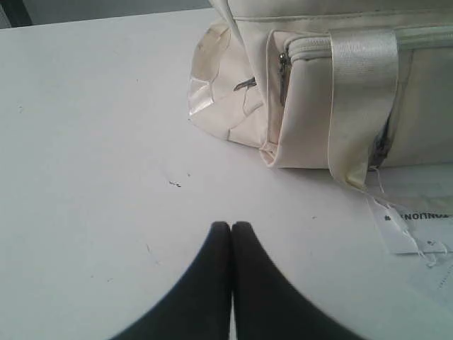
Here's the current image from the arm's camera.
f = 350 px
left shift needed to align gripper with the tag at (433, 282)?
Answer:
No
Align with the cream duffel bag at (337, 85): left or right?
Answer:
Right
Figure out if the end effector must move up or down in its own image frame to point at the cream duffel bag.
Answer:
Up
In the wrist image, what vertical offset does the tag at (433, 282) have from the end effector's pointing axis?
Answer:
3.5 in down
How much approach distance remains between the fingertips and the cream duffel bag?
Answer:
4.5 in
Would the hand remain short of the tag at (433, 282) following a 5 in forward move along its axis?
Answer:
No
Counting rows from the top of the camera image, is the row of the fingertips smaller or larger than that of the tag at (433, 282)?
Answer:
Smaller
